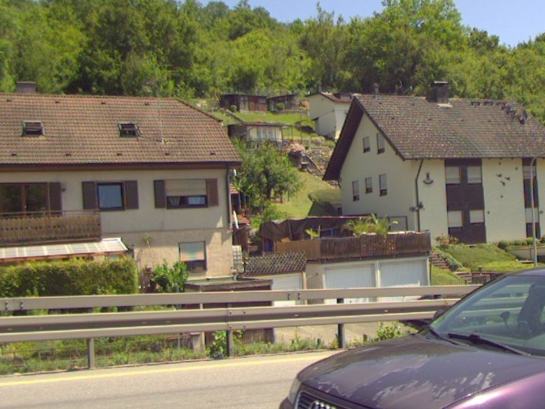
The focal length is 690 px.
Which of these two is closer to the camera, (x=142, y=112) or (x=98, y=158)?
(x=98, y=158)

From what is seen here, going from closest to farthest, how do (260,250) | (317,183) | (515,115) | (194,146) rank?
(194,146)
(260,250)
(515,115)
(317,183)

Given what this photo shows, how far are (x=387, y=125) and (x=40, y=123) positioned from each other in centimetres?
2219

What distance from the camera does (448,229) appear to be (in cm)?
4434

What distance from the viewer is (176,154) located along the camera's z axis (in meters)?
31.3

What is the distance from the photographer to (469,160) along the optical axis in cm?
4524

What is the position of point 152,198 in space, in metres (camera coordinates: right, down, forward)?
(-5.25, -0.23, 31.02)

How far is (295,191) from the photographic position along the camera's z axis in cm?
5367

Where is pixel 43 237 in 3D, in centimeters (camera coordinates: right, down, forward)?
(-911, 129, 2815)

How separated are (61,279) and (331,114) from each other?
170 ft

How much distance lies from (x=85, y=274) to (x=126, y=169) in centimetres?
630

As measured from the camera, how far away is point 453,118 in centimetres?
4779

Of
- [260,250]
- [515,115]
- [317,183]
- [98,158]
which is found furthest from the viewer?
[317,183]

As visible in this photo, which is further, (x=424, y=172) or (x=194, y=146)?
(x=424, y=172)

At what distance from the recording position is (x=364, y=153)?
4867 centimetres

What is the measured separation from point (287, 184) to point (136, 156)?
1795cm

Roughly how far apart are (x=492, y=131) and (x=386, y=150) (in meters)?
7.91

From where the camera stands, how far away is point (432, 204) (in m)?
43.9

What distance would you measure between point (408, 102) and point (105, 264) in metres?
28.7

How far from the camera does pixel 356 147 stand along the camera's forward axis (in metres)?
49.8

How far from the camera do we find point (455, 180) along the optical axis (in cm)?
4469

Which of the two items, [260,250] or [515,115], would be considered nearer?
[260,250]

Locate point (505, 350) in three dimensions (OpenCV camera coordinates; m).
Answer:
(1.50, 0.90, 4.29)
